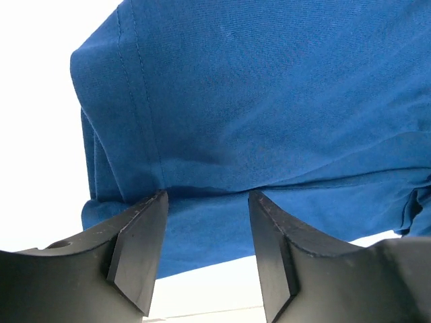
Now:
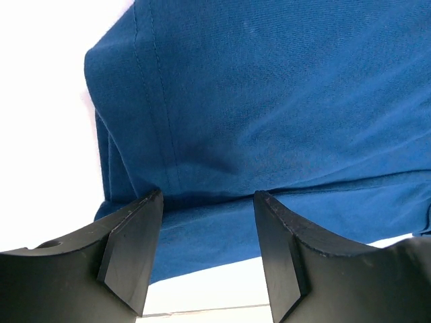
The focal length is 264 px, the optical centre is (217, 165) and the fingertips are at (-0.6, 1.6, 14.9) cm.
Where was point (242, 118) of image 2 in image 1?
[223, 117]
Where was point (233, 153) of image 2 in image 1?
[215, 152]
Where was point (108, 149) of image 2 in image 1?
[94, 148]
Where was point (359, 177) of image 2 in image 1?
[337, 175]
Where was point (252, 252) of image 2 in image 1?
[239, 251]
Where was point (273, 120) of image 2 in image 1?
[253, 120]
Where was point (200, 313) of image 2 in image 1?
[193, 317]
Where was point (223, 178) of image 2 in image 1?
[207, 176]
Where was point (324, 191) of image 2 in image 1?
[305, 188]
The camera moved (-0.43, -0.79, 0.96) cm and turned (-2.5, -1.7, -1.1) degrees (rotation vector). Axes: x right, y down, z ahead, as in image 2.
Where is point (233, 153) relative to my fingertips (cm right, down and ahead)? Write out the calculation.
In image 1: (215, 152)
Lens distortion: small
Corrected for the turn = (215, 152) rotated by (2.5, 1.7, 1.1) degrees = (223, 140)
Disparity in y = 140 - 153 = -13 px
Pixels from centre = 140 - 165 = -25 px
Depth = (focal length * move down - pixels from centre * move ahead) / disparity = (264 * (-0.79) - (-25) * 0.96) / (-13) = (-208.56 - (-24)) / (-13) = -184.56 / (-13) = 14.2 cm
Right of the camera = (x - centre x) * depth / focal length = (233 - 217) * 14.2 / 264 = 0.9 cm
Down from the camera = (y - centre y) * depth / focal length = (153 - 165) * 14.2 / 264 = -0.6 cm
From the fingertips = (right, down, depth) - fingertips = (0.9, -0.6, 14.2) - (-0.6, 1.6, 14.9) = (1.5, -2.2, -0.7) cm
Between the fingers? no
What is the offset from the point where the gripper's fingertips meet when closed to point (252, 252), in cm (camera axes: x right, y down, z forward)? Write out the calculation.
In image 1: (239, 251)
Lens distortion: small
Corrected for the turn = (239, 251) rotated by (2.5, 1.7, 1.1) degrees = (245, 239)
Disparity in y = 239 - 252 = -13 px
Pixels from centre = 239 - 165 = 74 px
Depth = (focal length * move down - pixels from centre * move ahead) / disparity = (264 * (-0.79) - 74 * 0.96) / (-13) = (-208.56 - 71.04) / (-13) = -279.6 / (-13) = 21.5 cm
Right of the camera = (x - centre x) * depth / focal length = (252 - 217) * 21.5 / 264 = 2.9 cm
Down from the camera = (y - centre y) * depth / focal length = (252 - 165) * 21.5 / 264 = 7.1 cm
From the fingertips = (right, down, depth) - fingertips = (2.9, 7.1, 21.5) - (-0.6, 1.6, 14.9) = (3.5, 5.5, 6.6) cm
Between the fingers? no
